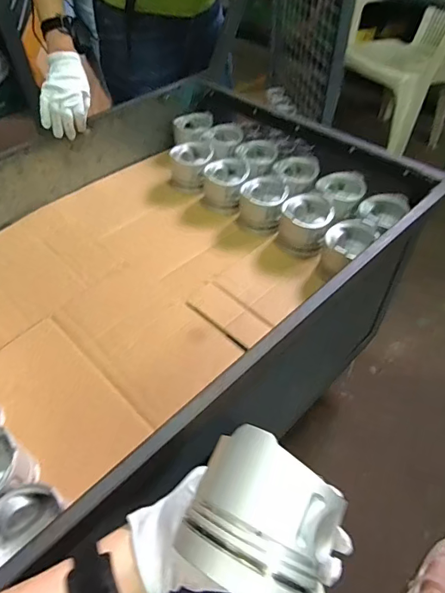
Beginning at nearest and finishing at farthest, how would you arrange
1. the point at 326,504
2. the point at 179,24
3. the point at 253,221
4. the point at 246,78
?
1. the point at 326,504
2. the point at 253,221
3. the point at 179,24
4. the point at 246,78

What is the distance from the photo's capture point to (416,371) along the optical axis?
1.312 metres

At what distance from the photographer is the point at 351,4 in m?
1.348

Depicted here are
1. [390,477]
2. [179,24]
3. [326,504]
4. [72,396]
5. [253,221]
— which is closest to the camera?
[326,504]

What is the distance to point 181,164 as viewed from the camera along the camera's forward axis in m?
1.011

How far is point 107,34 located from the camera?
3.379ft

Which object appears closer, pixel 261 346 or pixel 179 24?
pixel 261 346

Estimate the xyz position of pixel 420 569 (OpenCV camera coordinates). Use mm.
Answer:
(452, 621, 962)

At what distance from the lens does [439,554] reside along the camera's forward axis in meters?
0.959

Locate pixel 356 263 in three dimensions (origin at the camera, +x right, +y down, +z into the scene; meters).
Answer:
(0.207, -0.051, 0.650)

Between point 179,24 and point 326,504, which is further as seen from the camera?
point 179,24

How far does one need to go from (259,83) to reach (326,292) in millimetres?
1921

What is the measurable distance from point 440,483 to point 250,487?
44.47 inches

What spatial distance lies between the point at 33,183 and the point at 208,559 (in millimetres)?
918

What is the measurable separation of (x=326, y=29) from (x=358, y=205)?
3.126ft

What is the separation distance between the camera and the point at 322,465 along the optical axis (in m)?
1.211

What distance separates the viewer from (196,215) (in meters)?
0.991

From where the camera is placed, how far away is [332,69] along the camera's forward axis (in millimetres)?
1490

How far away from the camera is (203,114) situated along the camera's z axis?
1.147 m

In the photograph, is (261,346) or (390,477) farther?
(390,477)

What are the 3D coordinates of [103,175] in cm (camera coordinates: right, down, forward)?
(-30.6, -31.2, 108.8)

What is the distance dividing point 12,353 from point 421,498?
1.124 meters

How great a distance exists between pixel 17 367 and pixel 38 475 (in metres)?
0.207
